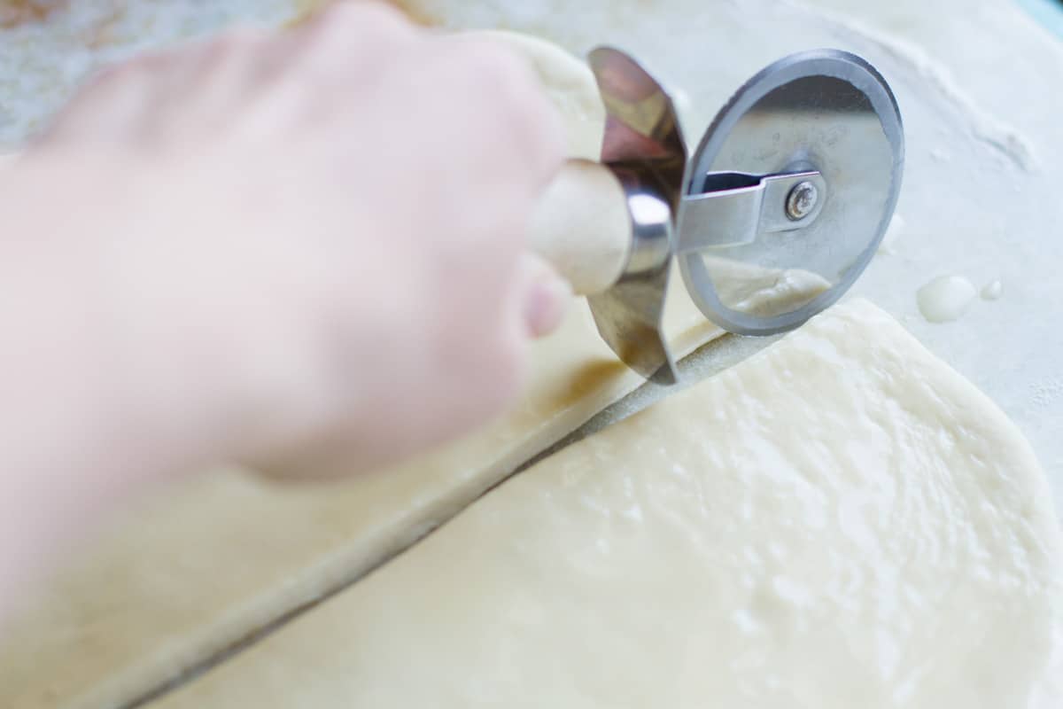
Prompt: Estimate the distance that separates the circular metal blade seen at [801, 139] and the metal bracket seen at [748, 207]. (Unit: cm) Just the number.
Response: 2.4

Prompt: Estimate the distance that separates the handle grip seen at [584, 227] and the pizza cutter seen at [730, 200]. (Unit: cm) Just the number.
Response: 4.0

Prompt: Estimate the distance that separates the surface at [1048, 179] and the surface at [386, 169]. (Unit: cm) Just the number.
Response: 25.7

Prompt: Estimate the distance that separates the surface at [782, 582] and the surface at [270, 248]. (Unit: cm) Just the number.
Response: 15.3

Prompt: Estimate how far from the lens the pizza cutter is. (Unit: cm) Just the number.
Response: 30.6

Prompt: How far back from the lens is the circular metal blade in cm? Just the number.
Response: 32.3

